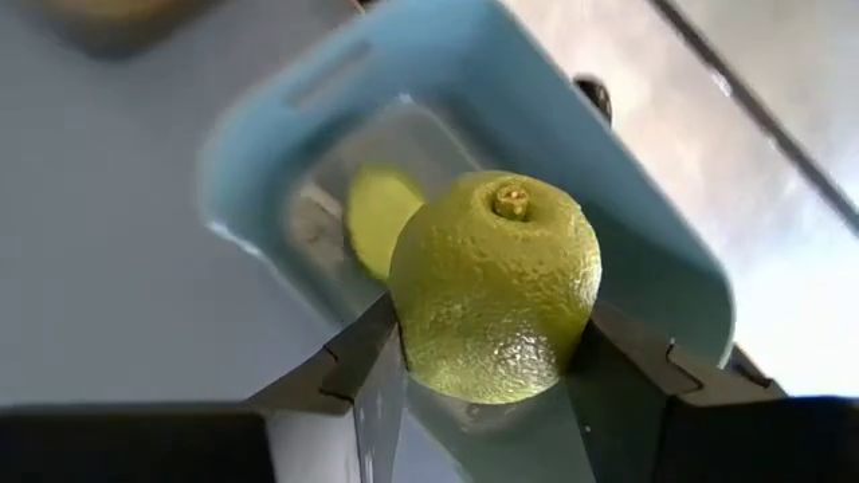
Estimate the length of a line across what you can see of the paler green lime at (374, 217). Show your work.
True span ≈ 4.4 cm
Edges: (356, 255), (397, 172)
Span in pixels = √((397 − 356)² + (255 − 172)²) = 93 px
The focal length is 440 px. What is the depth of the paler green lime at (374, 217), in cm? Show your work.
Depth = focal length × true span / span in pixels = 440 × 4.4 / 93 = 20.8 cm
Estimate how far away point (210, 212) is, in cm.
15.4
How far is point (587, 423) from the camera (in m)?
0.082
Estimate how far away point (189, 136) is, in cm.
22.4
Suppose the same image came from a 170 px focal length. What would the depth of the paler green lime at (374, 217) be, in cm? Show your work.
Depth = focal length × true span / span in pixels = 170 × 4.4 / 93 = 8.0 cm
